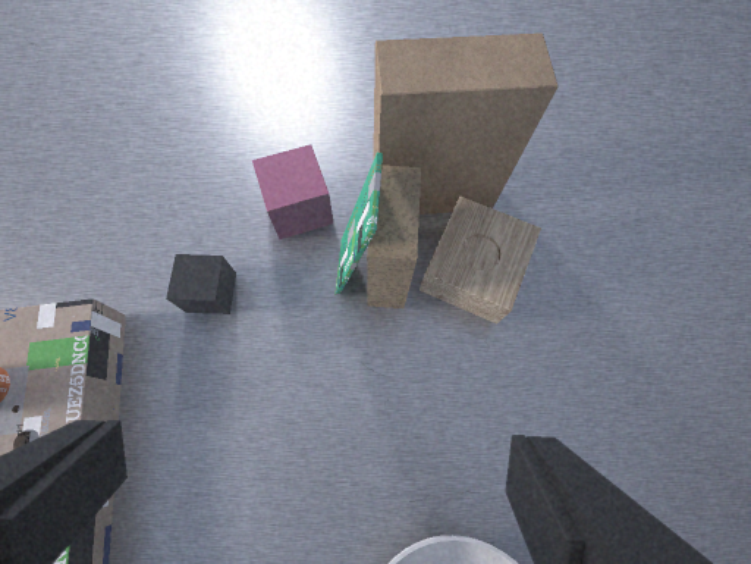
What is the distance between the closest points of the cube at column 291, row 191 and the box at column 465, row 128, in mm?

43 millimetres.

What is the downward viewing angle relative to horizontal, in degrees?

70°.

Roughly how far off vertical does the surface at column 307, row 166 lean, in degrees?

90°.

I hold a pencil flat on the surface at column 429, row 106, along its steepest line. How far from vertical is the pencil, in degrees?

0°.

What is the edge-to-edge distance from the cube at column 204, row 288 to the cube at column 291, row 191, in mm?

51 millimetres.

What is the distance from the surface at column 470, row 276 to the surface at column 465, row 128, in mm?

118 millimetres.

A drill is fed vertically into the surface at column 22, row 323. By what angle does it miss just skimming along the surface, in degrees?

90°.

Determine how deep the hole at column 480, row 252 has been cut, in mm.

5 millimetres.

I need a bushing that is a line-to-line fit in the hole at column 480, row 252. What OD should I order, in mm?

34 millimetres.

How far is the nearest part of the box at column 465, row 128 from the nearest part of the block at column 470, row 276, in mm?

7 millimetres.

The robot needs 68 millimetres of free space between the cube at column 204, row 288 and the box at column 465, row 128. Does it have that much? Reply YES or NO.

YES.

